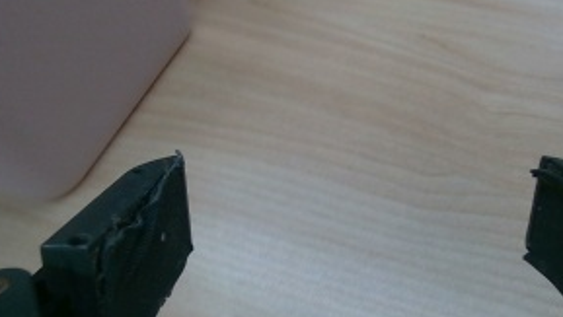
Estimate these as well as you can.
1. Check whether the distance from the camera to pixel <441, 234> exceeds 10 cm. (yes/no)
yes
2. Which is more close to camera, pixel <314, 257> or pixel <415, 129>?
pixel <314, 257>
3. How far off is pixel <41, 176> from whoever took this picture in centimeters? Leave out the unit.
21.1
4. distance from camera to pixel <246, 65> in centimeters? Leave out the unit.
25.8
